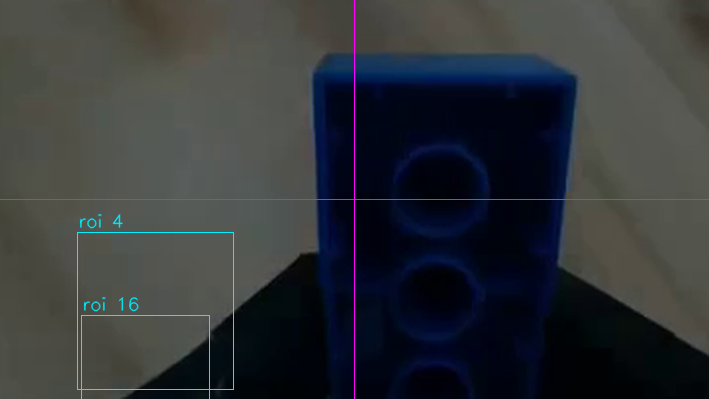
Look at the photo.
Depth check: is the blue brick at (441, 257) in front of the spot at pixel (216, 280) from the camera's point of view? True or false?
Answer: True.
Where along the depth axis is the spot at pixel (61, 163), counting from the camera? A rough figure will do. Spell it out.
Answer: Twenty-one centimetres.
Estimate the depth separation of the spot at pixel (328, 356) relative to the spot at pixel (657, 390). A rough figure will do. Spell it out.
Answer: Three centimetres.
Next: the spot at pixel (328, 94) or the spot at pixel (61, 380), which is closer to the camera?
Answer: The spot at pixel (328, 94).
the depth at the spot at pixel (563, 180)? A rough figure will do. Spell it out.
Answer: Eight centimetres.
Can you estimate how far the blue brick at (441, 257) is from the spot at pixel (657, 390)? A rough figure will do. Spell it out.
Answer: Three centimetres.
